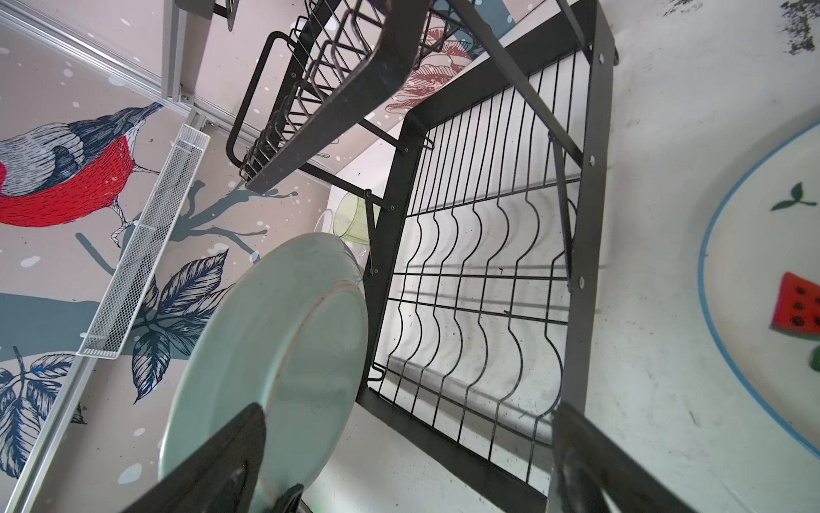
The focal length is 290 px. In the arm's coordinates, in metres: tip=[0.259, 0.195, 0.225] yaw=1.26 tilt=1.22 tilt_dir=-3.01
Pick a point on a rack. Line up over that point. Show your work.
Rack: at (482, 269)
Where the gripper would land: (623, 426)
Offset right in the image ≈ -0.083 m
Offset up in the image ≈ 0.149 m
Image right, in the arm's axes = (cos(yaw), sin(yaw)) = (cos(1.26), sin(1.26)) = (0.306, 0.952)
Image up, in the arm's axes = (-sin(yaw), cos(yaw)) = (-0.952, 0.306)
Move = offset right * image right + offset up * image up = -0.083 * (0.306, 0.952) + 0.149 * (-0.952, 0.306) = (-0.167, -0.033) m
New position = tip + move = (0.259, 0.195) + (-0.167, -0.033) = (0.092, 0.162) m
Distance to move = sqrt((-0.167)^2 + (-0.033)^2) = 0.170 m
Lined up already (within 0.02 m)? 0.170 >= 0.02, so no
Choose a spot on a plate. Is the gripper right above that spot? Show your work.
Plate: at (254, 362)
Where the gripper would land: (623, 426)
Offset right in the image ≈ -0.075 m
Offset up in the image ≈ 0.024 m
Image right, in the arm's axes = (cos(yaw), sin(yaw)) = (cos(1.26), sin(1.26)) = (0.306, 0.952)
Image up, in the arm's axes = (-sin(yaw), cos(yaw)) = (-0.952, 0.306)
Move = offset right * image right + offset up * image up = -0.075 * (0.306, 0.952) + 0.024 * (-0.952, 0.306) = (-0.046, -0.064) m
New position = tip + move = (0.259, 0.195) + (-0.046, -0.064) = (0.213, 0.131) m
Distance to move = sqrt((-0.046)^2 + (-0.064)^2) = 0.079 m
Lined up (within 0.02 m)? 0.079 >= 0.02, so no
